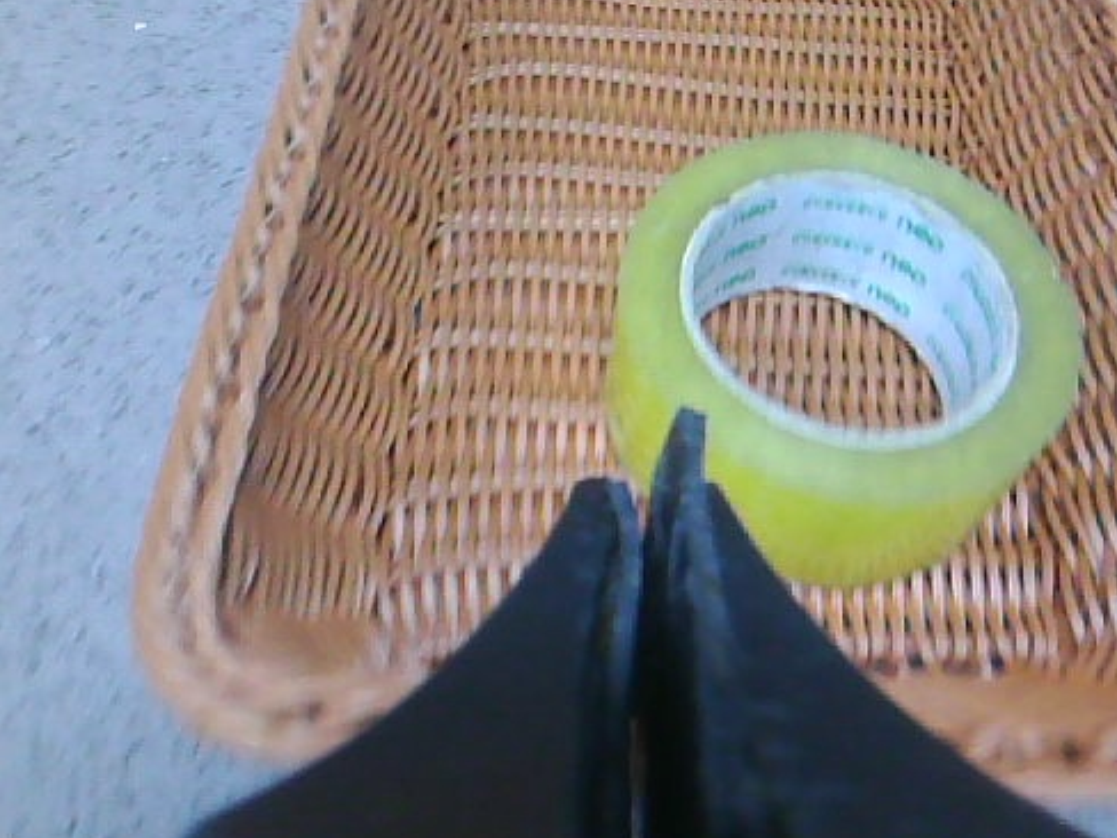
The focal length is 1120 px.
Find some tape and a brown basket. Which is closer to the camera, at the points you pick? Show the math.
Tape: at (864, 220), depth: about 29.8 cm
Brown basket: at (568, 1), depth: about 40.2 cm
Comparison: 29.8 < 40.2
Closer: tape
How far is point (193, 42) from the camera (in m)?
0.384
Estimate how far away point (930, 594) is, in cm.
28.1
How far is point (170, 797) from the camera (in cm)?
24.7
